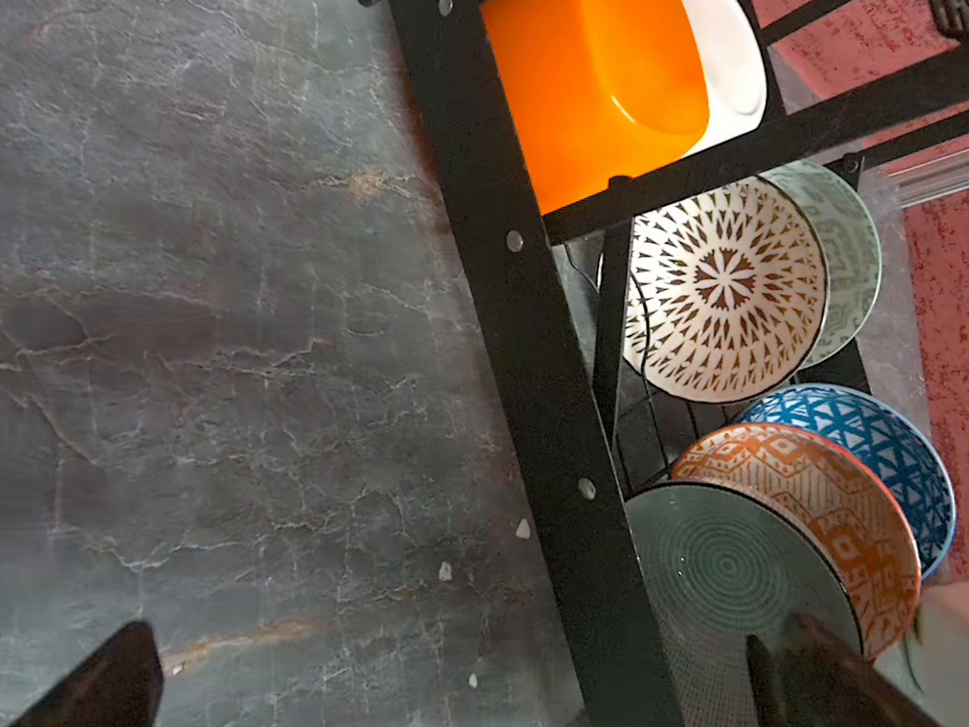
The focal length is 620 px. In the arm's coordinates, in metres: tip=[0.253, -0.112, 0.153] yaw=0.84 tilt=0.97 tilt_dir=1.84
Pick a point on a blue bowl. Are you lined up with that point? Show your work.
Blue bowl: pixel (839, 413)
Where the gripper would land if lowered vertically: (182, 578)
Gap right in the image: about 0.304 m
Gap up in the image: about 0.063 m
Image right, in the arm's axes = (cos(yaw), sin(yaw)) = (cos(0.84), sin(0.84)) = (0.667, 0.745)
Image up, in the arm's axes = (-sin(yaw), cos(yaw)) = (-0.745, 0.667)
Move = gap right * image right + gap up * image up = 0.304 * (0.667, 0.745) + 0.063 * (-0.745, 0.667) = (0.156, 0.269) m
Target = tip + move = (0.253, -0.112) + (0.156, 0.269) = (0.409, 0.157) m
Length of the move = sqrt(0.156^2 + 0.269^2) = 0.311 m
Lined up (within 0.02 m)? 0.311 >= 0.02, so no
